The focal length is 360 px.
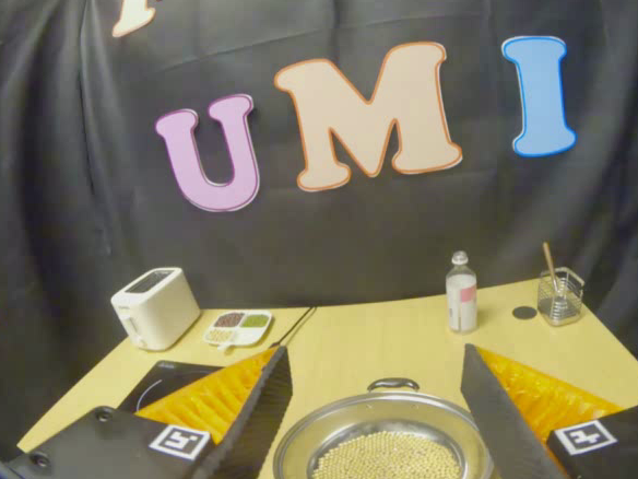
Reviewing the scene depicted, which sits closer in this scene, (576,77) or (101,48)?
(576,77)

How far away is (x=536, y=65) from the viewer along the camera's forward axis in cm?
57.3

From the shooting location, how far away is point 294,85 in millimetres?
716

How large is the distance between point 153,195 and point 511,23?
1.040 m

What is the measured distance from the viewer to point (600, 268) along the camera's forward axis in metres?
0.730

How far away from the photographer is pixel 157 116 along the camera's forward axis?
0.839 metres

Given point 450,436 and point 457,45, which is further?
point 457,45

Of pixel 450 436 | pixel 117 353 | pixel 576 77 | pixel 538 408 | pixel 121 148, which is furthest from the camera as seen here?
pixel 121 148

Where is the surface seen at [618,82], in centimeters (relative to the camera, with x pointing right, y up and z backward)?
(68.3, 40.0, -51.3)

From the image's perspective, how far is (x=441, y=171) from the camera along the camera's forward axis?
72.2 cm

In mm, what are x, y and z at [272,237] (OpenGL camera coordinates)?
(-115, 3, -870)

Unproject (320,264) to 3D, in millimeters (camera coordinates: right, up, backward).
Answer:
(3, -69, -867)

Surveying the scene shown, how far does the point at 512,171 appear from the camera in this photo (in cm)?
68.7

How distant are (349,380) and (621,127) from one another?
868 mm

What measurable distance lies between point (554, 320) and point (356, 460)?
487 millimetres

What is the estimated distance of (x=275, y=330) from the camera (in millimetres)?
826

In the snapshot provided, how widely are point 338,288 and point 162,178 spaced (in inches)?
22.72

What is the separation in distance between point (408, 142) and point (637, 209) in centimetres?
64.2

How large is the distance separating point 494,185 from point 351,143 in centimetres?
33.9

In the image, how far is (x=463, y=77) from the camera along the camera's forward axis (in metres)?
0.632

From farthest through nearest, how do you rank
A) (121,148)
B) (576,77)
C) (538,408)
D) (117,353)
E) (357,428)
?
(121,148)
(117,353)
(576,77)
(357,428)
(538,408)

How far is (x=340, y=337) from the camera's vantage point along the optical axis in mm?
750

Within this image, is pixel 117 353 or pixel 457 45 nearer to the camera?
pixel 457 45
